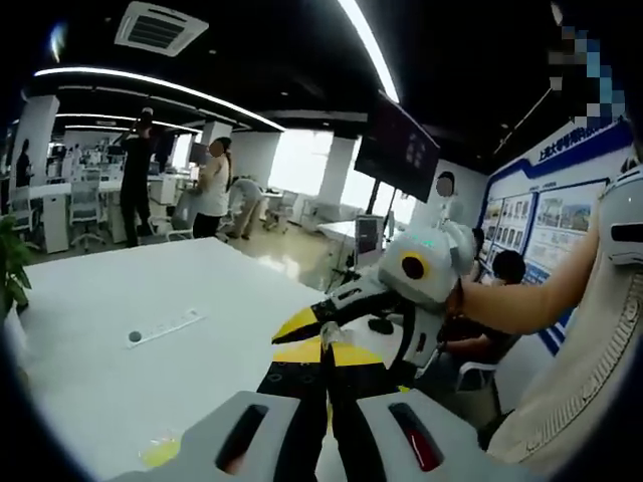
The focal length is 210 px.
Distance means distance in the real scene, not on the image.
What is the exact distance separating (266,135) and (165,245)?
18.470 ft

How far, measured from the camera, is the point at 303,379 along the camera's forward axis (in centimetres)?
6.7

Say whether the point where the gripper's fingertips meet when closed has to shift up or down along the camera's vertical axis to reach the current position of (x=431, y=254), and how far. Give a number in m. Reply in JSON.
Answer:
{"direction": "up", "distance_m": 0.039}

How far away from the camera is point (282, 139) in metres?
5.32

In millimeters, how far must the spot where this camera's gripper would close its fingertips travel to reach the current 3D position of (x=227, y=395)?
386

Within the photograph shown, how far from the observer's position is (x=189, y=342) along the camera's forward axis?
0.41m

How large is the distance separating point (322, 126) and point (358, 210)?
242.3 centimetres

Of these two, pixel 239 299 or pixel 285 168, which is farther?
pixel 285 168

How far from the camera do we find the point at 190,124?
5.32 meters

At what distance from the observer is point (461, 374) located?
2.338 feet

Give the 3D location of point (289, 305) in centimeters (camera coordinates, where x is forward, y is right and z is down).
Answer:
(73.2, -12.8, 23.2)

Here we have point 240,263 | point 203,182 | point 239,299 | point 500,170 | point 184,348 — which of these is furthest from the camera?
point 500,170

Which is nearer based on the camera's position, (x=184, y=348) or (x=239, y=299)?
(x=184, y=348)

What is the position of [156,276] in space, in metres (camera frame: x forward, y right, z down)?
(0.600, -0.633, 0.133)

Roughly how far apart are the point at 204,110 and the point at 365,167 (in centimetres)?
577.8

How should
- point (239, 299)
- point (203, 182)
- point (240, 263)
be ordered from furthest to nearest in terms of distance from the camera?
point (203, 182) > point (240, 263) > point (239, 299)

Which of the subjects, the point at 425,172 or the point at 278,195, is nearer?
the point at 425,172

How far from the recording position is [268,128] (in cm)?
536.9

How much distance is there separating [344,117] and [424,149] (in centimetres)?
355.0

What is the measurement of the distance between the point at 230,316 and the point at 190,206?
5.700 feet

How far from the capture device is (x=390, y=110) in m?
0.71

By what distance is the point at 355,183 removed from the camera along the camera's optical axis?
483.5 centimetres

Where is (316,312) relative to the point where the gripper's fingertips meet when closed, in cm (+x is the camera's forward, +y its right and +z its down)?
(7.0, -0.6, 1.8)

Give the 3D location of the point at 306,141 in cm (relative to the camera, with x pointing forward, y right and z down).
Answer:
(512.7, -48.9, -261.8)

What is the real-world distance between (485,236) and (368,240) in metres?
3.33

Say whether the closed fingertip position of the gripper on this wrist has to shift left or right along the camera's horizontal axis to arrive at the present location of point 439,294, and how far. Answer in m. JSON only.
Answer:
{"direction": "right", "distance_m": 0.103}

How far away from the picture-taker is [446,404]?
75.8cm
